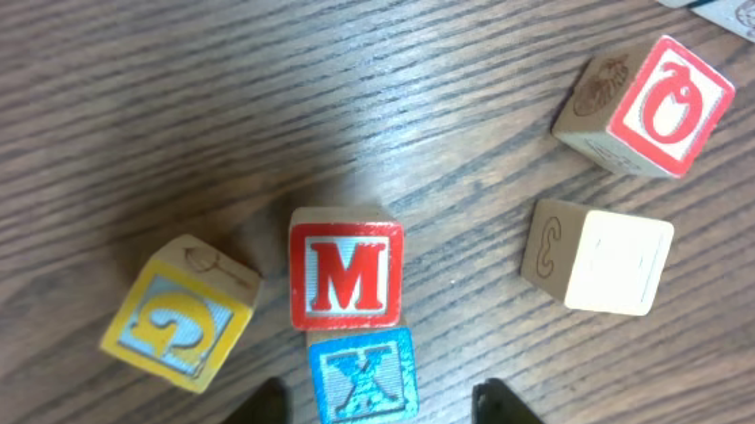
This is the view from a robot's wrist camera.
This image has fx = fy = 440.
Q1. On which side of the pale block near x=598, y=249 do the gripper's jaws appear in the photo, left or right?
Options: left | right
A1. left

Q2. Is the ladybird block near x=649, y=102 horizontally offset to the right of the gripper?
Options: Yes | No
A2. Yes

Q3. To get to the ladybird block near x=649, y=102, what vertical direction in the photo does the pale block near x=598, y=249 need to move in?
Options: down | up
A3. up

